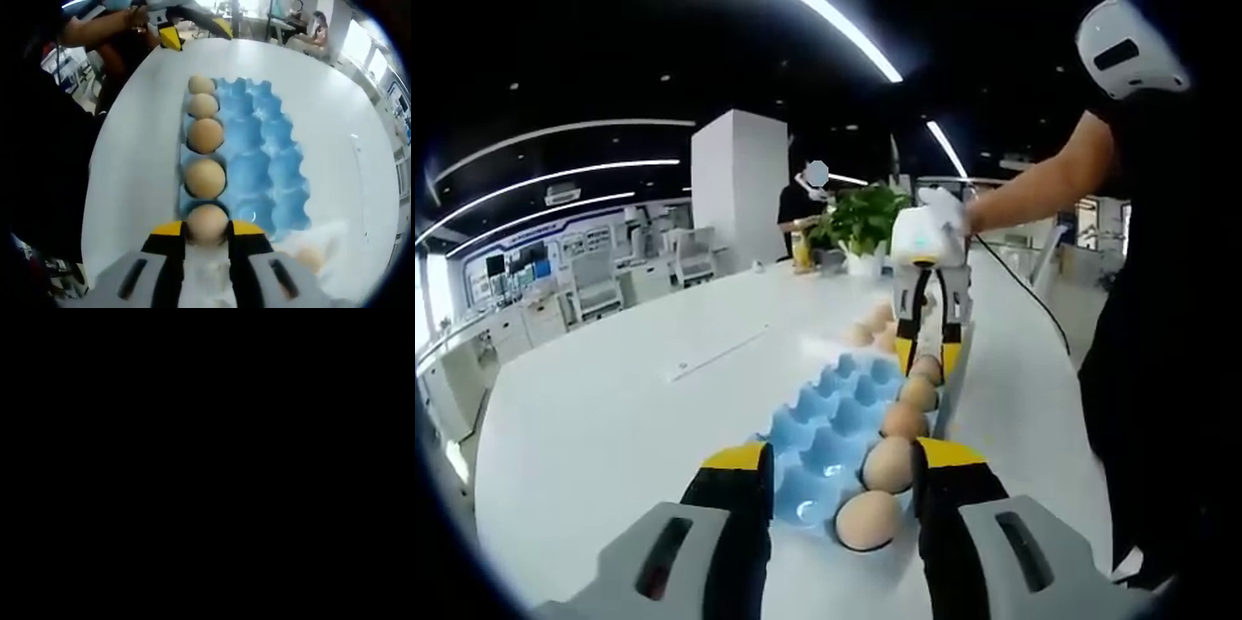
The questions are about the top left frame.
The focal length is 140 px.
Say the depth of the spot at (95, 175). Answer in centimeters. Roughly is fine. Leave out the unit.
18

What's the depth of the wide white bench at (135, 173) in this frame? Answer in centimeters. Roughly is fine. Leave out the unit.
17

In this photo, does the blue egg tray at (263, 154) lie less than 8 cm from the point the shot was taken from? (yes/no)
No.

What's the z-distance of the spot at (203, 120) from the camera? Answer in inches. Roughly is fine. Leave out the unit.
5

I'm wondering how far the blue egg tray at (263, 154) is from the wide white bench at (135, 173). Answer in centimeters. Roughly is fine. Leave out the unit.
17

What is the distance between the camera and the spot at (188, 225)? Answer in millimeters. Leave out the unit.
100

